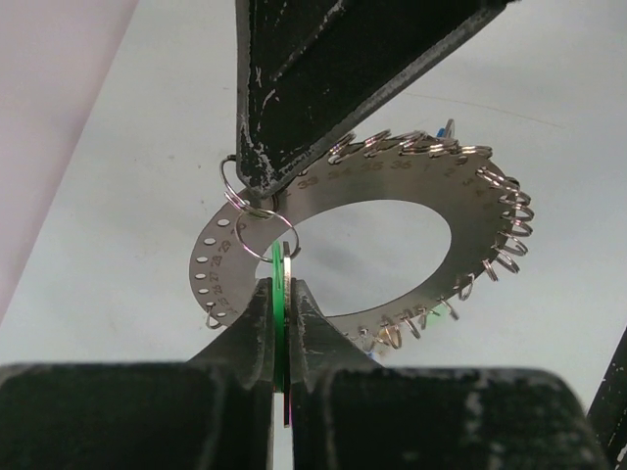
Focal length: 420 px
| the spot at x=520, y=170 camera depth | 15.0 inches |
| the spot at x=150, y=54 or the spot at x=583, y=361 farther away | the spot at x=150, y=54 |
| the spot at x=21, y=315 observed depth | 23.8 inches |
